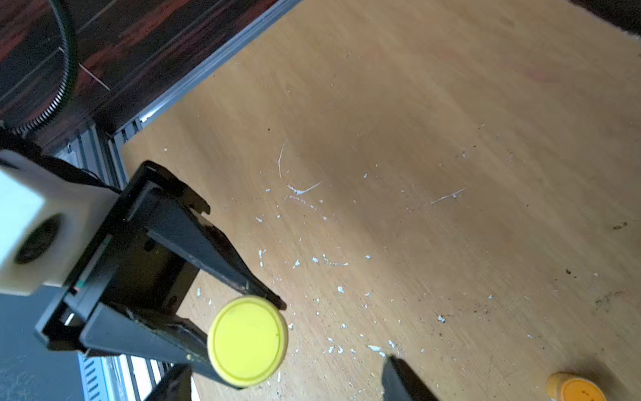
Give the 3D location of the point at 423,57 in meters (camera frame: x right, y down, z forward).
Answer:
(0.150, -0.201, 0.501)

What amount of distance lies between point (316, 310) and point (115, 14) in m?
0.586

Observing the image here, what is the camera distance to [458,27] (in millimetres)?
504

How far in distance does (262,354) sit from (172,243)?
68 mm

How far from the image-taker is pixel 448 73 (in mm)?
482

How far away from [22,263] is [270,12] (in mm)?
685

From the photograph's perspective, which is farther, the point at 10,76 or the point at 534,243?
the point at 10,76

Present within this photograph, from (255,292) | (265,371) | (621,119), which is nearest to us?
(265,371)

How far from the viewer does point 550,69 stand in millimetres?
451

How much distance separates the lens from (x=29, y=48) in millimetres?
477

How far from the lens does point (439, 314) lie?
15.05 inches

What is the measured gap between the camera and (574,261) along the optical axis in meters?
0.373

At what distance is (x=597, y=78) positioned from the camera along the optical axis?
1.424ft

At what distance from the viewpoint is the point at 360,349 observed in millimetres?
387

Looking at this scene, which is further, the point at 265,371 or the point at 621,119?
the point at 621,119

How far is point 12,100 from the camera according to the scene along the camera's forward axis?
0.514m

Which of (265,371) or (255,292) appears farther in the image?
(255,292)

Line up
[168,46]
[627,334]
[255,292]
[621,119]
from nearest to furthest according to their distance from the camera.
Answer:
1. [255,292]
2. [627,334]
3. [621,119]
4. [168,46]

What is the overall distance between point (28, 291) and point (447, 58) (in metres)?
0.534

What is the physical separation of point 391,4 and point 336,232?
0.378 metres

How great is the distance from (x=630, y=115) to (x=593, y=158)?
6.5 centimetres

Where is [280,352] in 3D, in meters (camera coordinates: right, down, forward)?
(-0.018, 0.058, 0.129)

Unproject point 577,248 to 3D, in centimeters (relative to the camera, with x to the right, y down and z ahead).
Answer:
(26.8, 4.8, 37.7)
